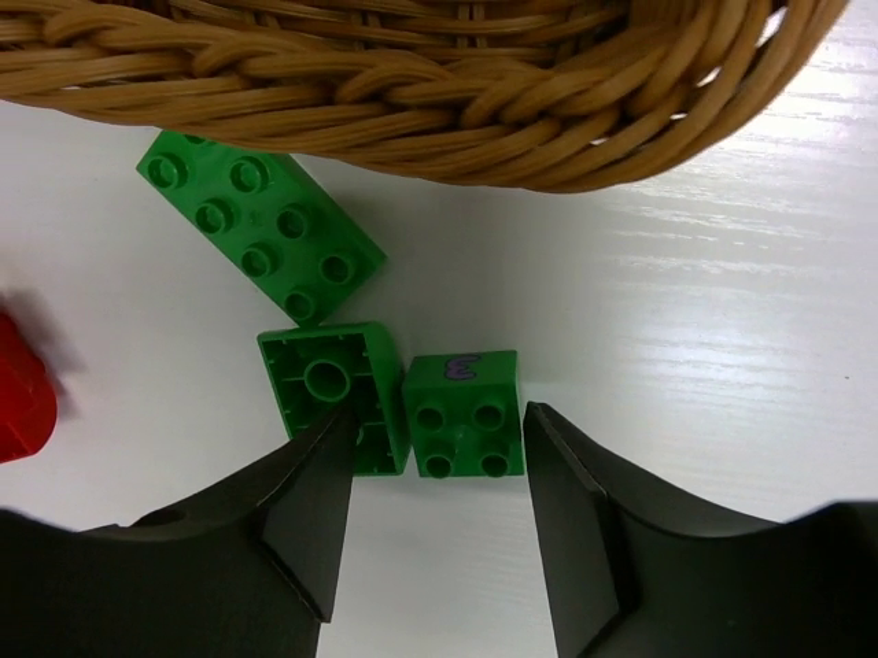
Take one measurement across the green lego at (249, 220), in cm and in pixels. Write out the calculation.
Physical size ≈ 3.1 cm
Endpoints: (221, 250), (301, 169)
Apparent size = √((301 - 221)² + (250 - 169)²) = 114 px
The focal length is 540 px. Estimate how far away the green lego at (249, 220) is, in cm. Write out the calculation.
Distance from the camera = focal length · physical size / apparent size = 540 · 3.1 / 114 = 14.7 cm
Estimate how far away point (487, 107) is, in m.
0.075
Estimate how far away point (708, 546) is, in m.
0.048
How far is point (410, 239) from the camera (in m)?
0.147
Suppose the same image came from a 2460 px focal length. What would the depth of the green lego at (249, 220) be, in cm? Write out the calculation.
Distance from the camera = focal length · physical size / apparent size = 2460 · 3.1 / 114 = 66.9 cm
